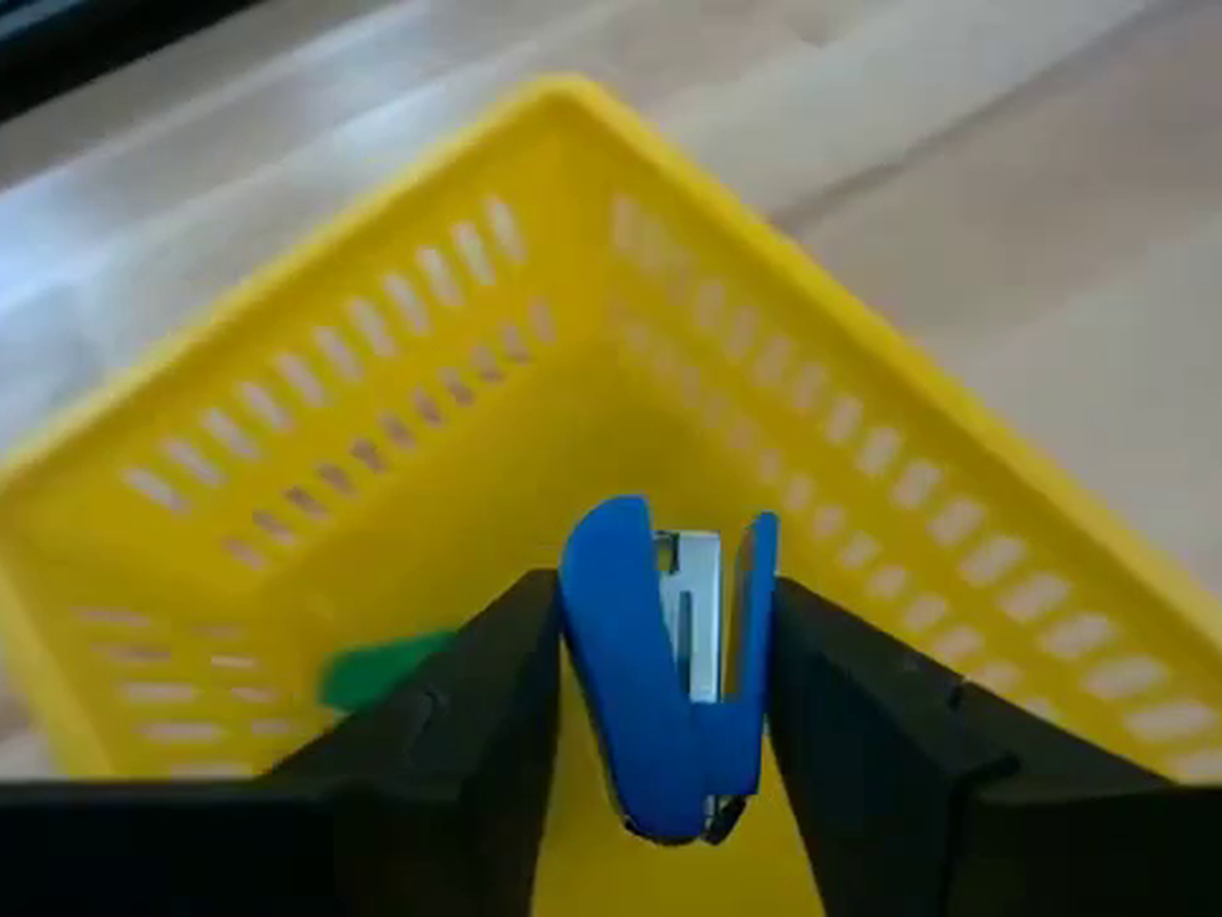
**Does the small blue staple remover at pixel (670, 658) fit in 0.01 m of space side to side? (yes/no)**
No

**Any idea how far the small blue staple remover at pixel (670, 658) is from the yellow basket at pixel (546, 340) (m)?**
Approx. 0.095 m

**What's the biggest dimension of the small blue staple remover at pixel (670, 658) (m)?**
Approx. 0.035 m

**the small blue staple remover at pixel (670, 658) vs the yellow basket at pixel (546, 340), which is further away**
The yellow basket

